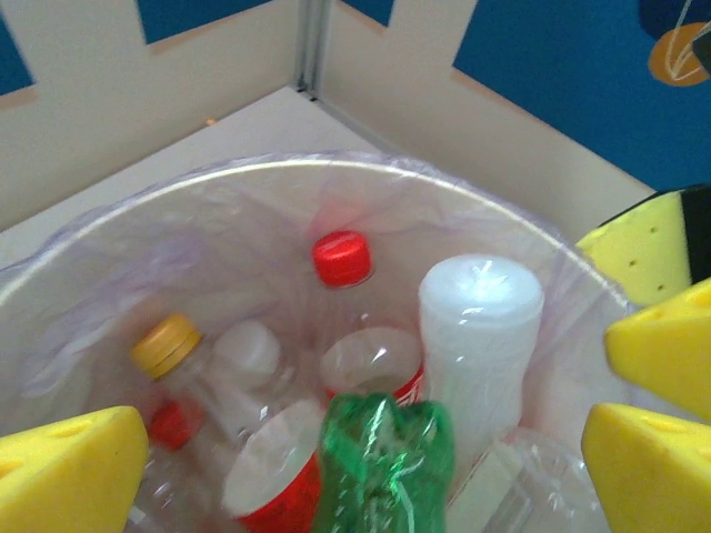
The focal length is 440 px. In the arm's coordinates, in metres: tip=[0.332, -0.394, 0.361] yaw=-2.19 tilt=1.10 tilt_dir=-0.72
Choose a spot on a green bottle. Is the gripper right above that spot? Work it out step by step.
Green bottle: pixel (386, 454)
Where the gripper would land: (313, 507)
Gap right in the image: about 0.026 m
Gap up in the image: about 0.016 m
Image right, in the arm's axes = (cos(yaw), sin(yaw)) = (cos(-2.19), sin(-2.19)) = (-0.580, -0.814)
Image up, in the arm's axes = (-sin(yaw), cos(yaw)) = (0.814, -0.580)
Move = gap right * image right + gap up * image up = 0.026 * (-0.580, -0.814) + 0.016 * (0.814, -0.580) = (-0.002, -0.030) m
Target = tip + move = (0.332, -0.394) + (-0.002, -0.030) = (0.330, -0.424) m
Distance to move = sqrt((-0.002)^2 + (-0.030)^2) = 0.030 m
Lined up (within 0.02 m)? 0.030 >= 0.02, so no
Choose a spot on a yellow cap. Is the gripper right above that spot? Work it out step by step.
Yellow cap: pixel (173, 338)
Where the gripper would land: (313, 507)
Gap right in the image: about -0.070 m
Gap up in the image: about 0.068 m
Image right, in the arm's axes = (cos(yaw), sin(yaw)) = (cos(-2.19), sin(-2.19)) = (-0.580, -0.814)
Image up, in the arm's axes = (-sin(yaw), cos(yaw)) = (0.814, -0.580)
Move = gap right * image right + gap up * image up = -0.070 * (-0.580, -0.814) + 0.068 * (0.814, -0.580) = (0.096, 0.018) m
Target = tip + move = (0.332, -0.394) + (0.096, 0.018) = (0.428, -0.376) m
Distance to move = sqrt(0.096^2 + 0.018^2) = 0.098 m
Lined up (within 0.02 m)? 0.098 >= 0.02, so no
